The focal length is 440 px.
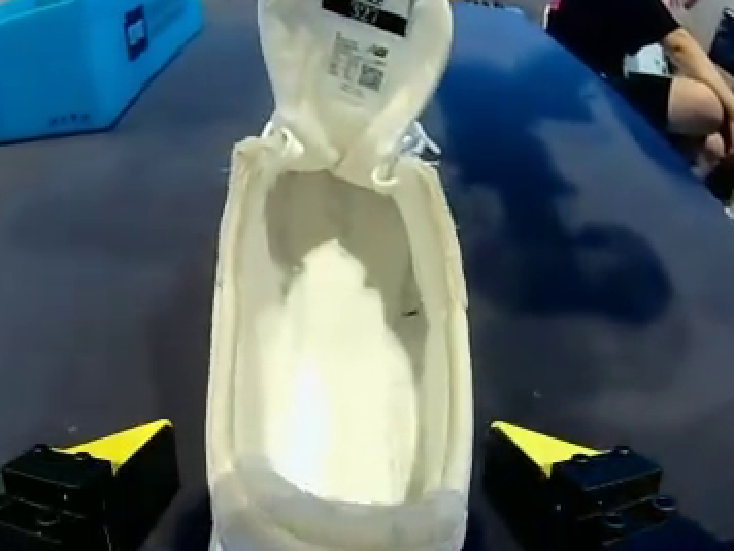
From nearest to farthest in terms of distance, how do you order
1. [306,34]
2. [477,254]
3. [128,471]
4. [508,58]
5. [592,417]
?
[128,471] < [306,34] < [592,417] < [477,254] < [508,58]

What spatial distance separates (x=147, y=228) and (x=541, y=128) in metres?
0.375

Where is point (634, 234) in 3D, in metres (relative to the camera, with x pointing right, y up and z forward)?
(0.216, 0.031, 0.304)

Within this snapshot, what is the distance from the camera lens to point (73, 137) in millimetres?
351

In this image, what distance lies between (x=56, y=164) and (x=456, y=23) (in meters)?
0.671

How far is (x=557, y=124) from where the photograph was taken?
42.1cm

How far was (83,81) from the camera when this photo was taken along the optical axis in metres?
0.314

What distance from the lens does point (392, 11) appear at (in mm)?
131

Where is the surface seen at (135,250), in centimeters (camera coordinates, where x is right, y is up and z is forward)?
(-14.8, 1.5, 25.1)

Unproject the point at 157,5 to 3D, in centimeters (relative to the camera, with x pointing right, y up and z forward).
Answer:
(-25.1, 33.2, 41.4)

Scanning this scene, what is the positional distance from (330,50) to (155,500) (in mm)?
156

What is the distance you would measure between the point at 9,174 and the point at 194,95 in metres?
0.213

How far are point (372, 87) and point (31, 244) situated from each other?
26.7 centimetres

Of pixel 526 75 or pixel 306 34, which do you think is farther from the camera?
pixel 526 75

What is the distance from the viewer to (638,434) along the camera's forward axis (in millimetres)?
190

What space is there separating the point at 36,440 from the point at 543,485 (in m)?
0.218

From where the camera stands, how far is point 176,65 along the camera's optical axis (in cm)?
47.5

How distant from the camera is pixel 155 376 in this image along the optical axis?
0.641 feet

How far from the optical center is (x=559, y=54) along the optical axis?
627 mm

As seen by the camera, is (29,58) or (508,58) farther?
(508,58)

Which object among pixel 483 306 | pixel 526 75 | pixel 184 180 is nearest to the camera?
pixel 483 306

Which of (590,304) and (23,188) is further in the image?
(23,188)

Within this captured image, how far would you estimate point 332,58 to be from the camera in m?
0.149
